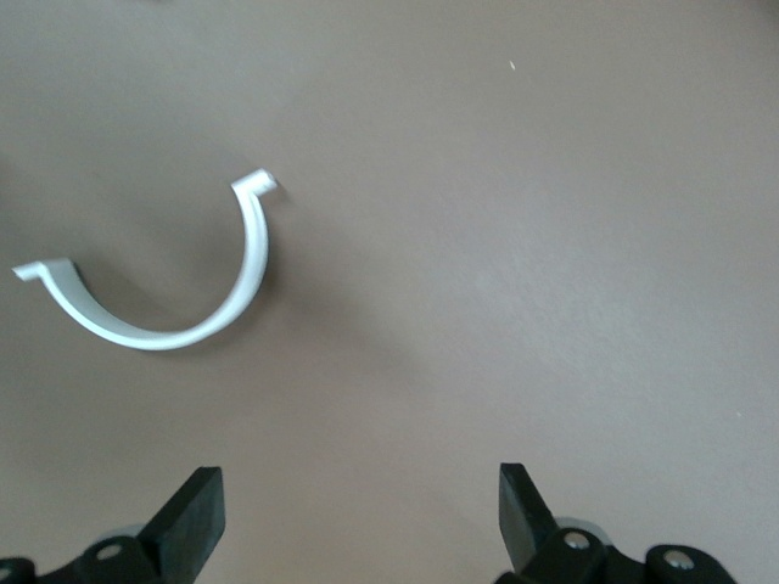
To touch the white curved clip at column 158, row 341, the robot must shift its gripper 0.163 metres left, 0.014 metres up and 0.184 metres forward.
